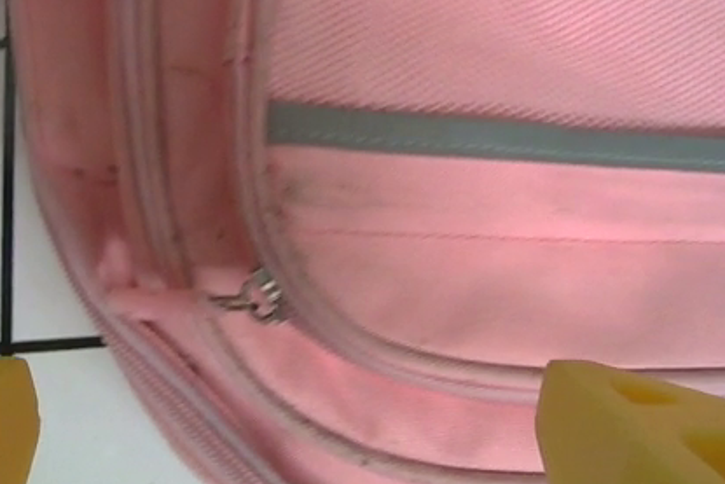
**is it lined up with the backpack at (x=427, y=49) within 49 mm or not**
Yes.

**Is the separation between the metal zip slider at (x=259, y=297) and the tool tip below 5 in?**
Yes.

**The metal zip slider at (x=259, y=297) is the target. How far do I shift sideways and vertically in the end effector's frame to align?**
0.6 cm to the left, then 2.5 cm down.

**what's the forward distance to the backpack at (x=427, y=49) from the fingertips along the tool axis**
8.7 cm.

